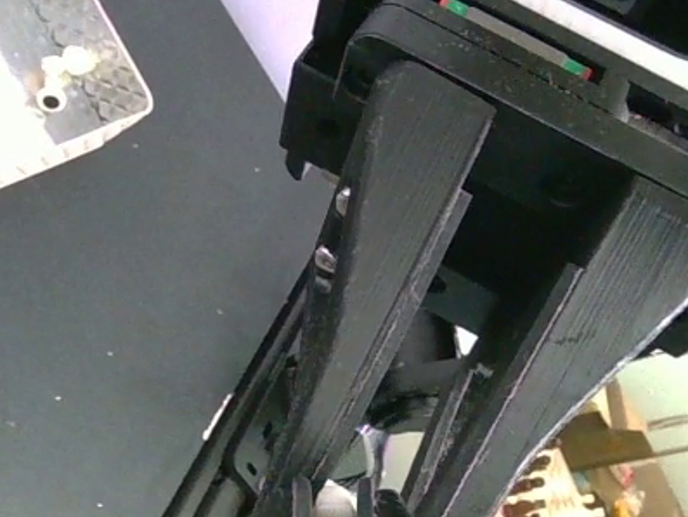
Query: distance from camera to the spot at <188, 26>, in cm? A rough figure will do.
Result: 58 cm
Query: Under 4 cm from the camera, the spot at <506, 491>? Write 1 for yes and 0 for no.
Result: 0
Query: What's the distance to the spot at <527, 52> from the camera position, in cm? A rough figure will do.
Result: 12 cm
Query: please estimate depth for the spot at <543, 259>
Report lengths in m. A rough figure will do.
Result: 0.14 m
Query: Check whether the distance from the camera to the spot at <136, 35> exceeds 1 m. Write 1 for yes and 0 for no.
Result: 0
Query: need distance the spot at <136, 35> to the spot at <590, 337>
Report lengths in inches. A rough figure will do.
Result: 19 in
